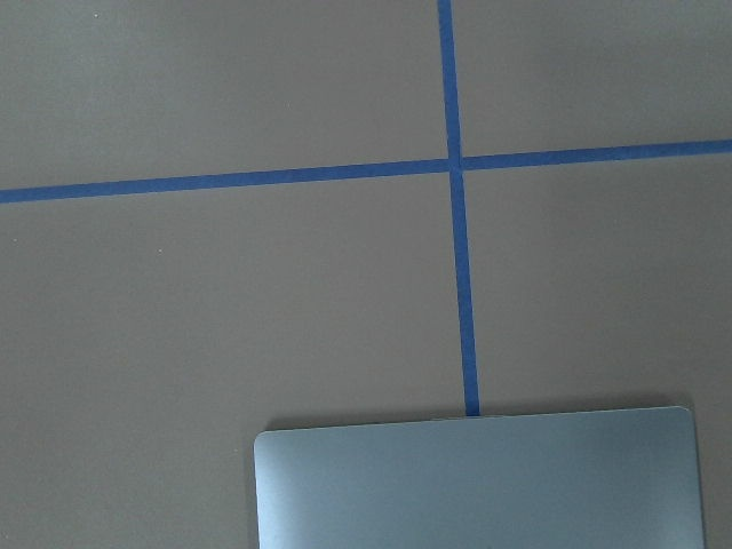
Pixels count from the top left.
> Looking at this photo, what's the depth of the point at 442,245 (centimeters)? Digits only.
38.7
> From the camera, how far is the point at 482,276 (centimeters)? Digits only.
38.5
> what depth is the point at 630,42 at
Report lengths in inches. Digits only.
15.2
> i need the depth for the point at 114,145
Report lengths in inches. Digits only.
15.8
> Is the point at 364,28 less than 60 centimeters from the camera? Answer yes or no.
yes
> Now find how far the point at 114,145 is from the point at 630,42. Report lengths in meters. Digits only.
0.390
